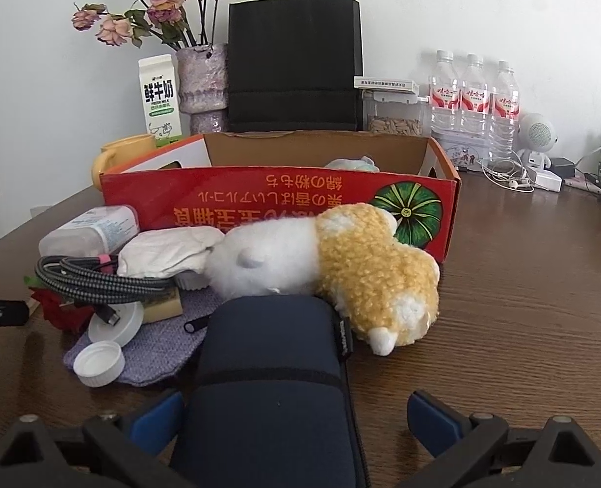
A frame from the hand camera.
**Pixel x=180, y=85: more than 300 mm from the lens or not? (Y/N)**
Y

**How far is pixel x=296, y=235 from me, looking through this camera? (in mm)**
211 mm

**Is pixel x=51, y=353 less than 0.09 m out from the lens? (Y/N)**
N

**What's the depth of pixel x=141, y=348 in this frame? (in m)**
0.193 m

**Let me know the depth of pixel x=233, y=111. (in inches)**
27.7 in

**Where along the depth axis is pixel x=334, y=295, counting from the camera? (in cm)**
19.5 cm

